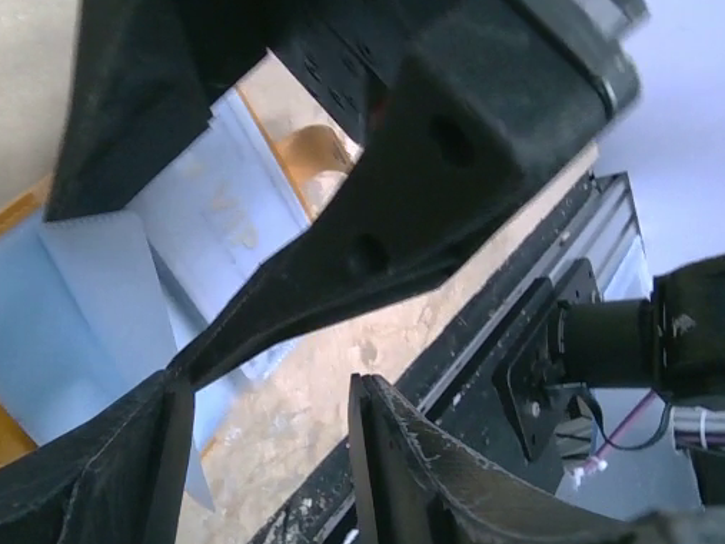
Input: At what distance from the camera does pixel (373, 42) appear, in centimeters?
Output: 11.9 cm
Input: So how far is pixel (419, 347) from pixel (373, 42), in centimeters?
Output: 23.7 cm
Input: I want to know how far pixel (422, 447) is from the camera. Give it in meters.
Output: 0.095 m
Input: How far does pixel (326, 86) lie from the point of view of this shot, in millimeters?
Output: 158 mm
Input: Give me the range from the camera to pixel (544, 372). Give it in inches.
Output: 17.0 in
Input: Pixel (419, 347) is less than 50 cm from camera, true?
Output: yep
